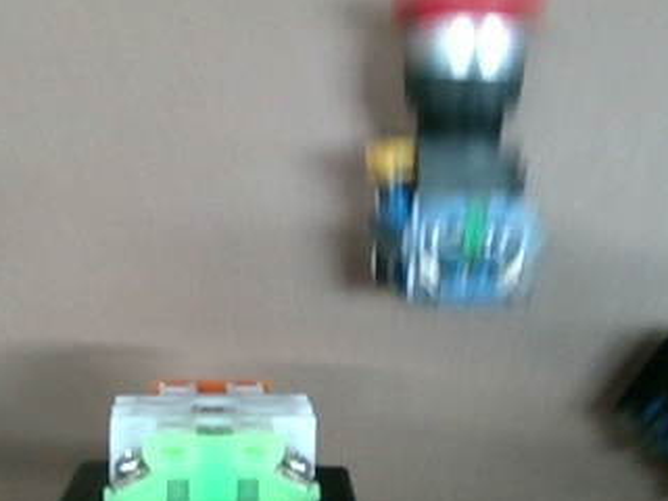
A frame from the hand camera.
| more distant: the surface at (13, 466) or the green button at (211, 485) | The surface at (13, 466). |
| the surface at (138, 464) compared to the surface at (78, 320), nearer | The surface at (138, 464). |
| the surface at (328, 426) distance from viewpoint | 9 inches. |
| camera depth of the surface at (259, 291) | 8 inches. |
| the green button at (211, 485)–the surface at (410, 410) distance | 4 inches. |
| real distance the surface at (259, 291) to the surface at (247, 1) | 3 inches. |
